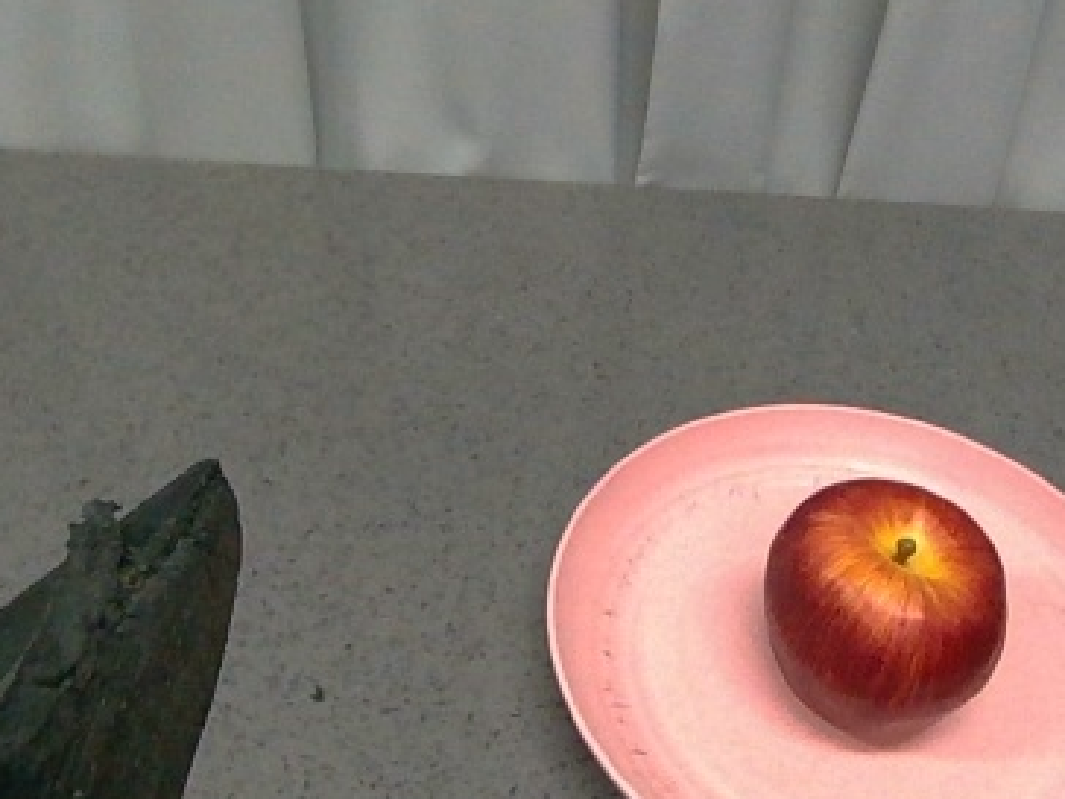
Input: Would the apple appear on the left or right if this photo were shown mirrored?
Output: left
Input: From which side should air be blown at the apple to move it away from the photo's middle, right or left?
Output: left
